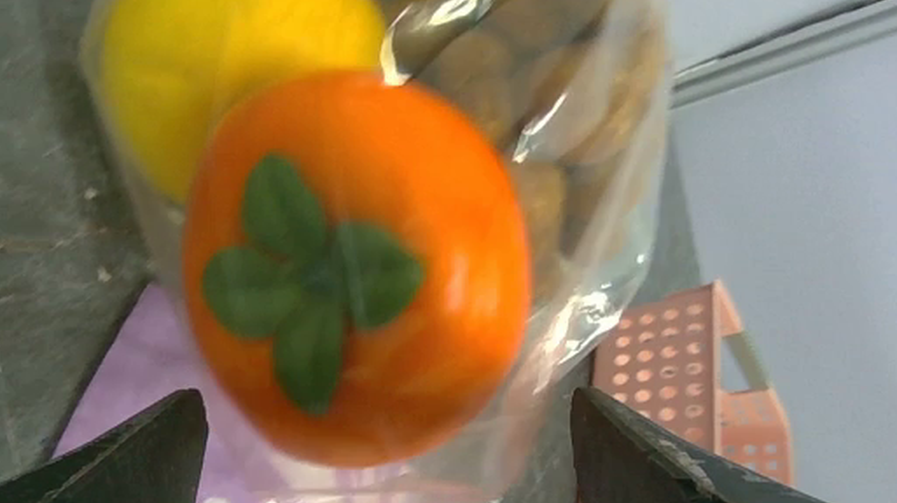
The orange seen at (394, 320) less wide than 17 centimetres? Format: JSON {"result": true}
Say how far the food seen at (235, 11) is from the orange seen at (394, 320). (in cm) Format: JSON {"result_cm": 8.2}
Looking at this photo, is the food seen at (235, 11) or the orange seen at (394, 320) farther from where the picture was taken? Format: JSON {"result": "food"}
